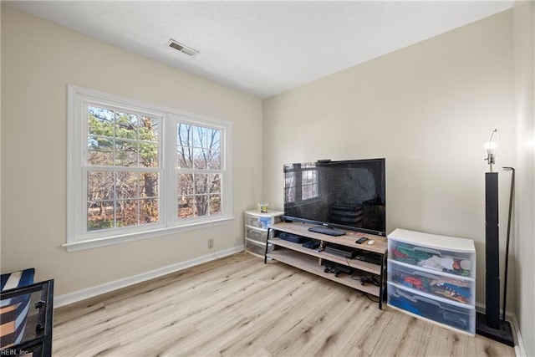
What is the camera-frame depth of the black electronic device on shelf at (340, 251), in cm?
240.2
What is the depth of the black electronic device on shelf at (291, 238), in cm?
285.6
